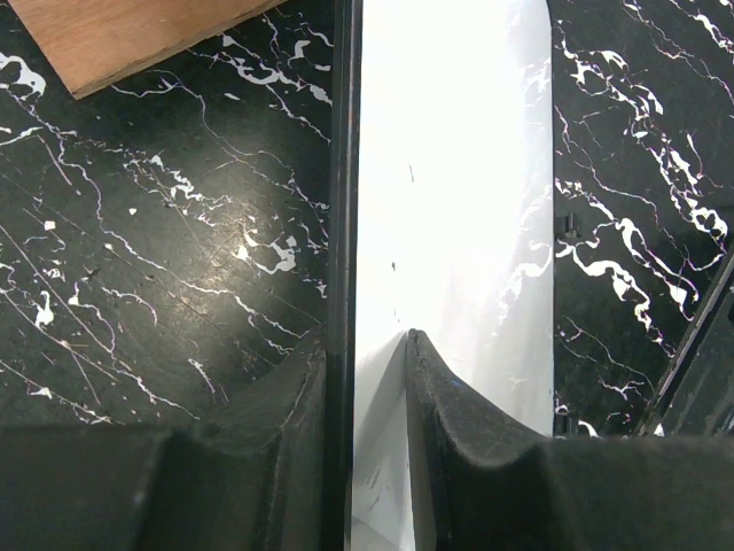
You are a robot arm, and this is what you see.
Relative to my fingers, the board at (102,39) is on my left.
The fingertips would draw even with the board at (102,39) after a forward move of 0.231 m.
